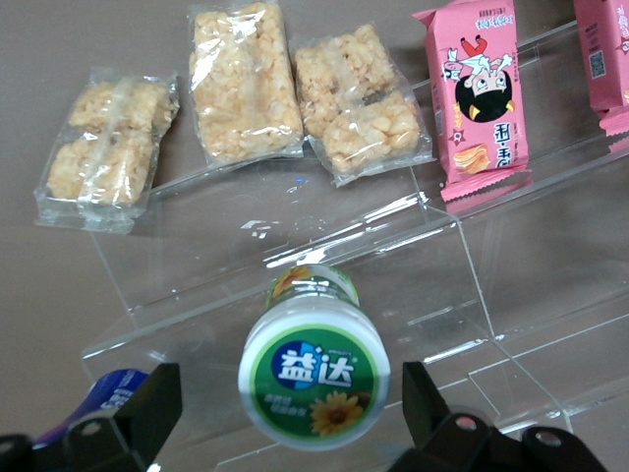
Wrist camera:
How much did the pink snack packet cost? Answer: I can't tell its price, as no price is visible in the photo.
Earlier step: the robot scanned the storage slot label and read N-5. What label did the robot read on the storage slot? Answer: N-5
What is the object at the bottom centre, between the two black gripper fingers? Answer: A white and green gum bottle
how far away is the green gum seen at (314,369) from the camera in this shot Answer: It's about 0.132 metres away.
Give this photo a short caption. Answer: Gripper over snacks and clear plastic
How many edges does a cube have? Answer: 12 edges
